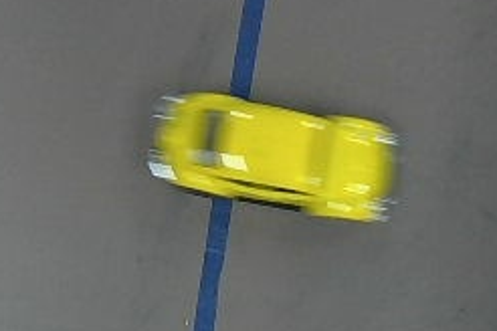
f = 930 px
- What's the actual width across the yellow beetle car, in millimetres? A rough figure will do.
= 46
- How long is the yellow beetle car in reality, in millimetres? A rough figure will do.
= 117
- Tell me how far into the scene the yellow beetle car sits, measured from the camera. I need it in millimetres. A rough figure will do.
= 439
